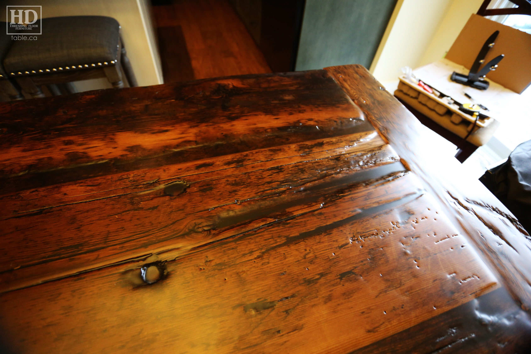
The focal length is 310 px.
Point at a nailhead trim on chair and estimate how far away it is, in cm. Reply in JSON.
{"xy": [61, 68], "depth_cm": 104.1}
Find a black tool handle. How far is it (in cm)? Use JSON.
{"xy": [482, 54], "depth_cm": 120.9}
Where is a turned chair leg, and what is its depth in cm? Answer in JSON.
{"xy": [128, 69], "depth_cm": 129.9}
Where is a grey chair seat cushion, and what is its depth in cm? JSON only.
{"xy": [66, 44], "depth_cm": 102.9}
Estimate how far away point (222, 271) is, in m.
0.530
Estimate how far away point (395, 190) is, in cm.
63.4
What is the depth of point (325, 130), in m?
0.719
